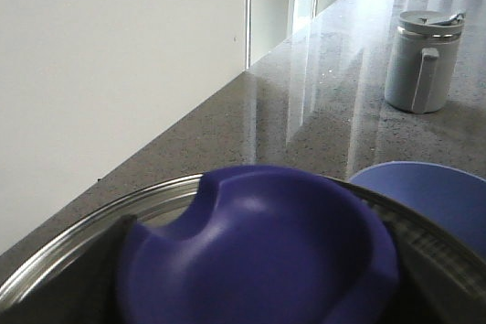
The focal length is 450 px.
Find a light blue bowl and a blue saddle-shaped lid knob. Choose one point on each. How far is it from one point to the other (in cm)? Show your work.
Light blue bowl: at (474, 209), depth ≈ 38.5 cm
Blue saddle-shaped lid knob: at (275, 268), depth ≈ 10.6 cm
Difference across the image ≈ 18.6 cm
Depth difference = 38.5 − 10.6 = 27.9 cm
Total distance = √(difference across the image² + depth difference²) = √(18.6² + 27.9²) = 33.5 cm
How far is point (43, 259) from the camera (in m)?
0.164
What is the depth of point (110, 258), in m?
0.089
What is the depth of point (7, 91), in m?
0.351
